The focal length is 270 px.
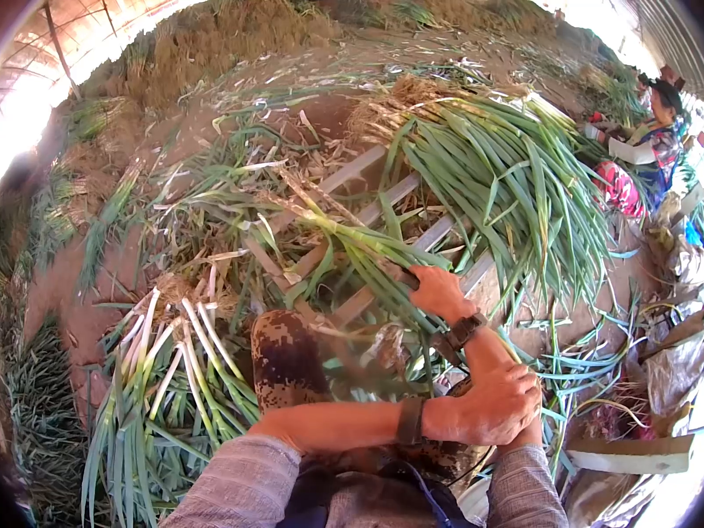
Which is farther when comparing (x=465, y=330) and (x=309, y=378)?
(x=309, y=378)

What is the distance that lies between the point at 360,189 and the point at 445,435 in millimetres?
1102

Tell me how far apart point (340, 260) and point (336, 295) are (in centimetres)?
12.3

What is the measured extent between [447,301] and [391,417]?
0.223 metres

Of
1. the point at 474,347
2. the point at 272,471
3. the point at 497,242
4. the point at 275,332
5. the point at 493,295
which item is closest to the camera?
the point at 272,471

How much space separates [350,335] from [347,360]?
0.194 feet

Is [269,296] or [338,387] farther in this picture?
[269,296]

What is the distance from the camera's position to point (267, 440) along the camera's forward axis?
247mm

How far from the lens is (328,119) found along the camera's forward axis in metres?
1.451

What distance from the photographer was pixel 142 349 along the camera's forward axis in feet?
2.081

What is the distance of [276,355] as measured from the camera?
43.7cm

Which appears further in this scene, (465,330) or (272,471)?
(465,330)

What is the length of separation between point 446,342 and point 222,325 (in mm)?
846

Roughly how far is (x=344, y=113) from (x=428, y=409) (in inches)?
64.00

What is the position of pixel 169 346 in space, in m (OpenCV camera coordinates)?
(-0.603, 0.268, 0.711)

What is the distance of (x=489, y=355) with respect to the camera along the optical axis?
35.3 centimetres

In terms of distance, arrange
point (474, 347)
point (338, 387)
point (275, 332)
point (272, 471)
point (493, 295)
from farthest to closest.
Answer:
point (493, 295) > point (338, 387) > point (275, 332) > point (474, 347) > point (272, 471)

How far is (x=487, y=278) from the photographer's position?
1.001 m

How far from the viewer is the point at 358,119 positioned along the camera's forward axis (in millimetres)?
939

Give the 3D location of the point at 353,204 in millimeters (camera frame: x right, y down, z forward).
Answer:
(7, -258, 1155)

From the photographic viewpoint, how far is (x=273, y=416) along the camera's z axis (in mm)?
297

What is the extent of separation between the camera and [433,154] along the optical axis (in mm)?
762

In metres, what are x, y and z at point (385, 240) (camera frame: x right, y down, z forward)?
(0.083, -0.058, 0.662)
